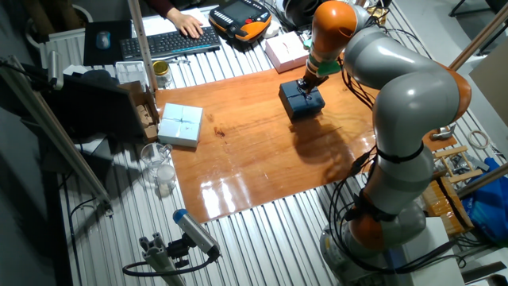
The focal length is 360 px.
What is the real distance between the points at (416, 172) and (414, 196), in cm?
8.1
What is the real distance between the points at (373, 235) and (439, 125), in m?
0.340
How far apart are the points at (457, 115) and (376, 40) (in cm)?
26.1
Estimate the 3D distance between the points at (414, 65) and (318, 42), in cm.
33.3
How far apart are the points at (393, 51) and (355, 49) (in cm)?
9.3
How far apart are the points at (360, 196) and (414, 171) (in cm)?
17.9
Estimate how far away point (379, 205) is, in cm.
92.2
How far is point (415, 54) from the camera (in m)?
0.856
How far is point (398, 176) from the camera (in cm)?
86.6
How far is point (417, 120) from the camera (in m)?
0.751
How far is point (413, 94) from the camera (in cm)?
74.3
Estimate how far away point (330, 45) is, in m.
1.072
